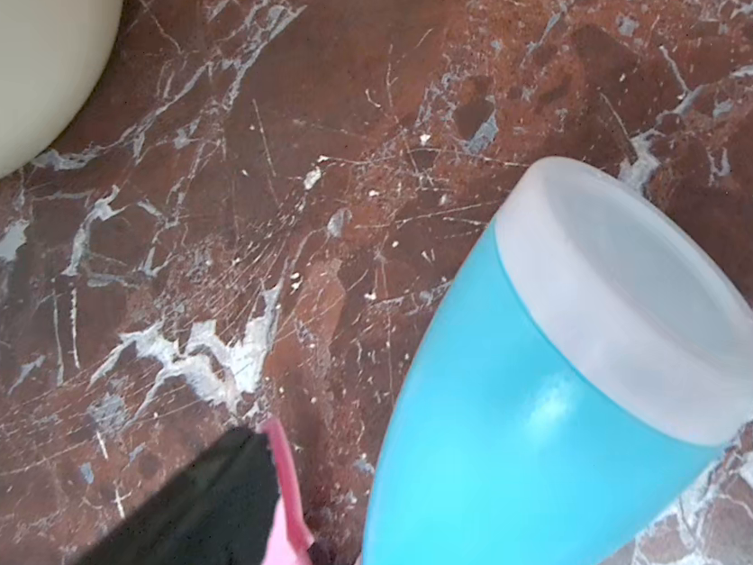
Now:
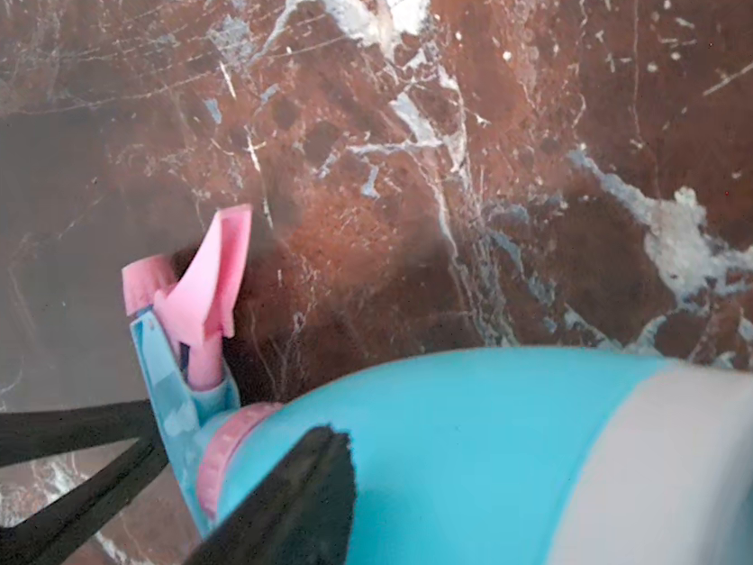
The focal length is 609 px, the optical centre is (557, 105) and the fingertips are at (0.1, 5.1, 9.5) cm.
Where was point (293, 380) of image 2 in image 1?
out of view
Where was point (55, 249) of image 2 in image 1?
out of view
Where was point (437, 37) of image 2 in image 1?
[267, 392]
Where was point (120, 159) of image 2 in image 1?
out of view
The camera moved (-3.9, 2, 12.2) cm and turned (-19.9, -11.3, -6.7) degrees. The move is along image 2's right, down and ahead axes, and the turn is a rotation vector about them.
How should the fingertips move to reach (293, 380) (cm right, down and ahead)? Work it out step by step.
Same point in image 1: out of view, so can't triangulate
Depth by eye: about 19.2 cm
Right of the camera: about -8.3 cm
Down from the camera: about 8.1 cm
From the fingertips = (right, down, depth) - fingertips = (-8.3, 8.1, 19.2) - (0.1, 5.1, 9.5) = (-8.4, 3.0, 9.7) cm
Between the fingers? no
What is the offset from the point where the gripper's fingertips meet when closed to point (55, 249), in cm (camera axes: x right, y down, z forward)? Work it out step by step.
Same point in image 1: out of view, so can't triangulate
Depth by eye: about 23.6 cm
Right of the camera: about -19.5 cm
Down from the camera: about 5.2 cm
From the fingertips = (right, down, depth) - fingertips = (-19.5, 5.2, 23.6) - (0.1, 5.1, 9.5) = (-19.6, 0.1, 14.1) cm
Between the fingers? no
